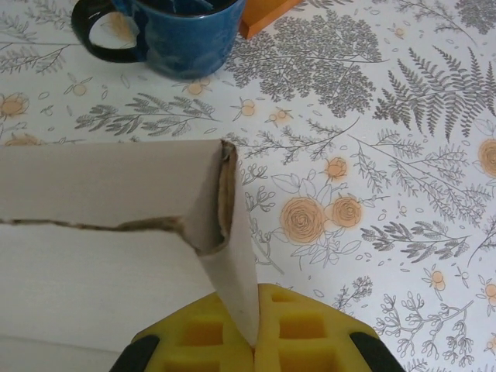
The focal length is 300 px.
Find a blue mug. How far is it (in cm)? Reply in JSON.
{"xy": [187, 44], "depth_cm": 19.6}
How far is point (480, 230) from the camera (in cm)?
28.6
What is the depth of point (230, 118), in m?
0.256
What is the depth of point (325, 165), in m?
0.266
